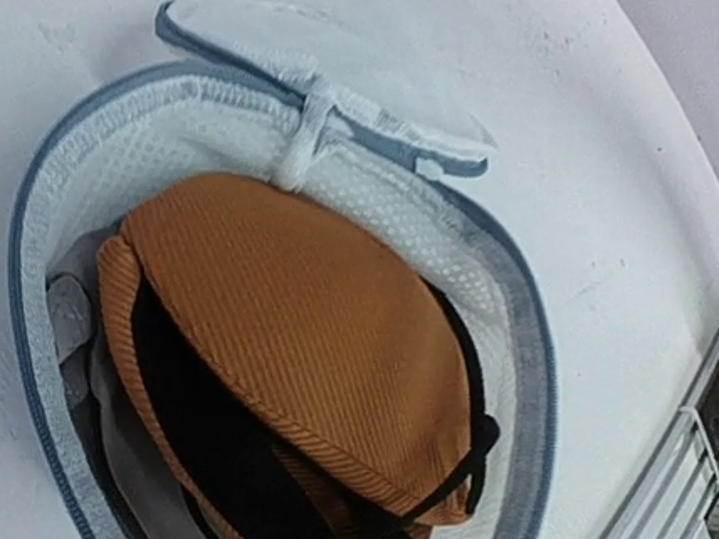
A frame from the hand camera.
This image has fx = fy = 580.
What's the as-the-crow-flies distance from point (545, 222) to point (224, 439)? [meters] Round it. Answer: I'd say 0.29 m.
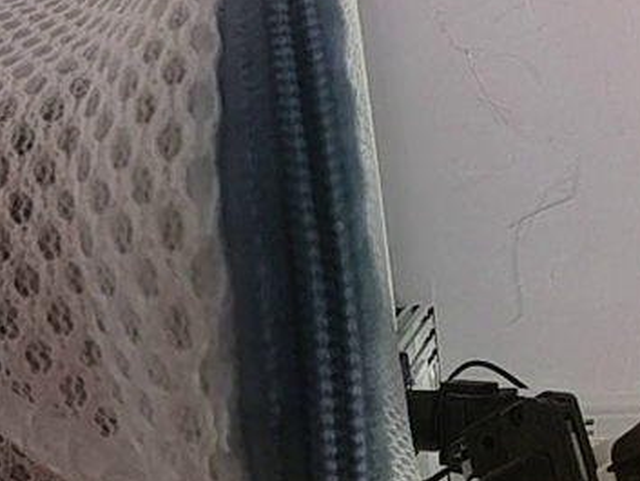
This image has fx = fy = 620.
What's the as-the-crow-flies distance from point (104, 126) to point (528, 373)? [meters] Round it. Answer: I'd say 0.74 m.
